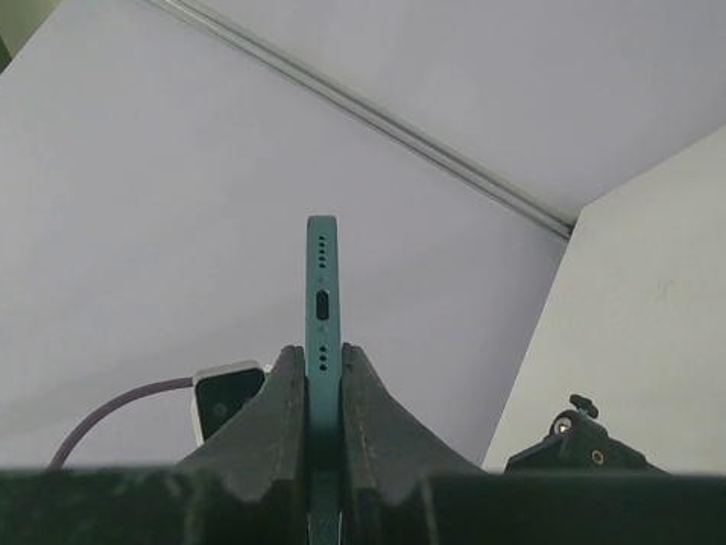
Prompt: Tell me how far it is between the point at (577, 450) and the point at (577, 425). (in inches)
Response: about 0.9 inches

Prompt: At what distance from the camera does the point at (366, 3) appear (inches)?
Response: about 32.5 inches

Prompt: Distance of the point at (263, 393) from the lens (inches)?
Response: about 4.3 inches

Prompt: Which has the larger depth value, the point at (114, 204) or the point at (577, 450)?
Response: the point at (114, 204)

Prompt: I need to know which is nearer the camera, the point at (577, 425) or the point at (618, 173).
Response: the point at (577, 425)

